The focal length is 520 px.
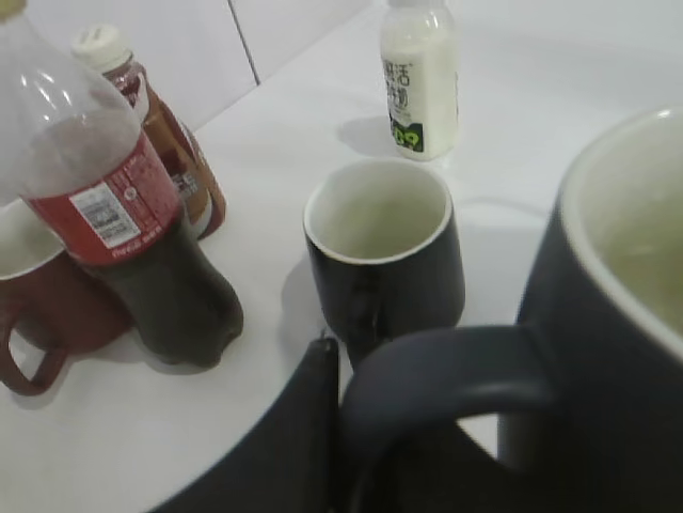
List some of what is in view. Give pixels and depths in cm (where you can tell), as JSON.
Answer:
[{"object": "milk bottle", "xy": [418, 78], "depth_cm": 37.4}, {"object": "cup", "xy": [620, 320]}]

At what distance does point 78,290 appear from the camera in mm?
323

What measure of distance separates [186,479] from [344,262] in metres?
0.148

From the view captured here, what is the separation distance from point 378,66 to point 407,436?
51.8cm

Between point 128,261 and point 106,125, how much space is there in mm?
68

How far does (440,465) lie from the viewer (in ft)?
0.233

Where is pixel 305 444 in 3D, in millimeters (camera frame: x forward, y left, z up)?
(76, 5, -30)

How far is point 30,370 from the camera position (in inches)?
14.03

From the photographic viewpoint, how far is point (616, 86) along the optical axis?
448 mm

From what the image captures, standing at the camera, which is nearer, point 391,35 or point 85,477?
point 85,477

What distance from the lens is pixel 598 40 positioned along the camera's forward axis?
499mm

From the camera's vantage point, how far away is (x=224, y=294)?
327 mm

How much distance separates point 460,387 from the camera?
0.066 meters

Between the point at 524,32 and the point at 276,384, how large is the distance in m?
0.428

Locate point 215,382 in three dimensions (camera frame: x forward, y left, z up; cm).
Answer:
(32.6, 7.8, -8.8)

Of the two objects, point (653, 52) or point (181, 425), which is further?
point (653, 52)

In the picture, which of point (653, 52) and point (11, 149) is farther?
point (653, 52)

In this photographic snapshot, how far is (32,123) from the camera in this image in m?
0.207
